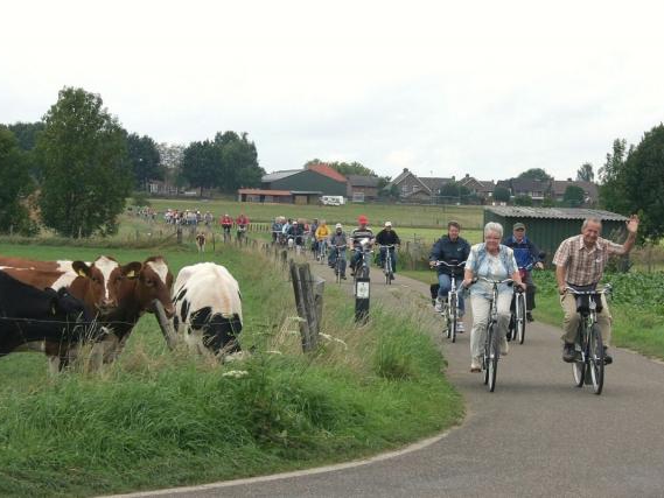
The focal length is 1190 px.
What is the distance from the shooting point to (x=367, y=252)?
30586 mm

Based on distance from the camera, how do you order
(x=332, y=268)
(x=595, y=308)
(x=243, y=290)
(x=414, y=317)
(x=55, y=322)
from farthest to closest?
(x=332, y=268) → (x=243, y=290) → (x=414, y=317) → (x=595, y=308) → (x=55, y=322)

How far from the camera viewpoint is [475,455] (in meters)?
9.14

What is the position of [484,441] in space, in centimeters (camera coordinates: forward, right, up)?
(974, 125, -158)

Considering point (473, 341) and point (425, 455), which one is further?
point (473, 341)

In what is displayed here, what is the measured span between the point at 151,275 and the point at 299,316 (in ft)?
6.01

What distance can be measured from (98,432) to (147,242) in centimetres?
4599

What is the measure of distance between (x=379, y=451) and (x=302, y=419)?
0.65 metres

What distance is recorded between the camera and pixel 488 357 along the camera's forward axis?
514 inches

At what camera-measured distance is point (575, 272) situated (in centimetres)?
1334

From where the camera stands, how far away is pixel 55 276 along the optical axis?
478 inches

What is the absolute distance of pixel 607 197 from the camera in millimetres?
73624

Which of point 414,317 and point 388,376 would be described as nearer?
point 388,376

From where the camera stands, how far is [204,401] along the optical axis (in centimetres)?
913

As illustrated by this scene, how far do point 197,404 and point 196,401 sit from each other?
25 millimetres

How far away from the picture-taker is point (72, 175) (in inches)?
2677

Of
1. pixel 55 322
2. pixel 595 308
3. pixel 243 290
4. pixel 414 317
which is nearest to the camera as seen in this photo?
pixel 55 322

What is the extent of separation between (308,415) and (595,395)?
4234 mm

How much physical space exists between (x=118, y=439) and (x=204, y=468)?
0.64 meters

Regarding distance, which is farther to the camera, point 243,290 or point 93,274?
point 243,290

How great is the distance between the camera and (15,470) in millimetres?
7652

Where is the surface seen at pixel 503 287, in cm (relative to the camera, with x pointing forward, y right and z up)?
(1357, 196, -44)

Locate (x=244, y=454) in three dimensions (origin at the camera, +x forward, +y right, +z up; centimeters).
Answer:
(864, -64, -149)
